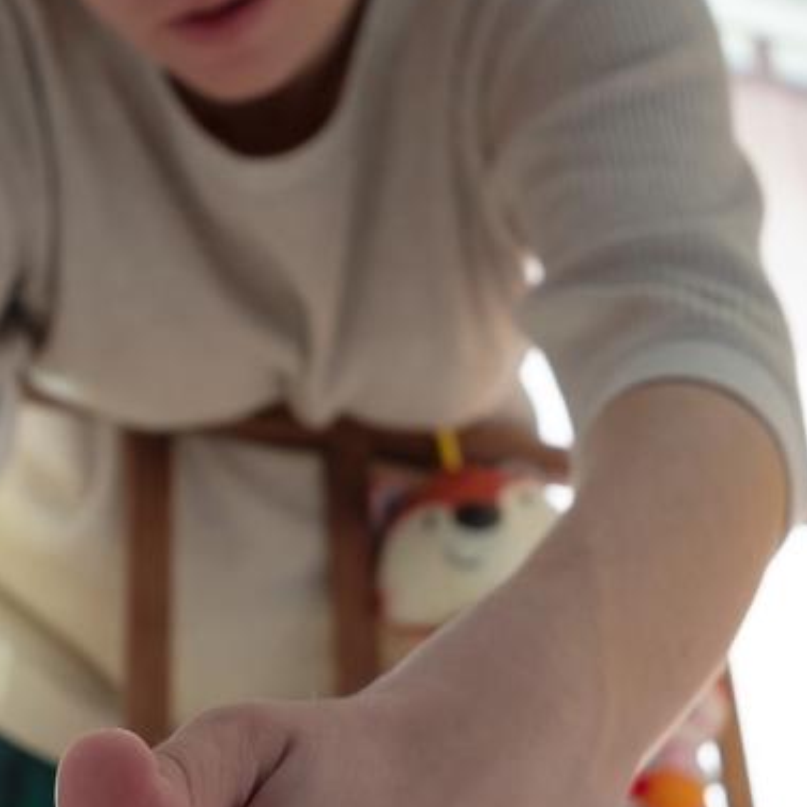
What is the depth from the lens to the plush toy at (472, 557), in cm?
97.4
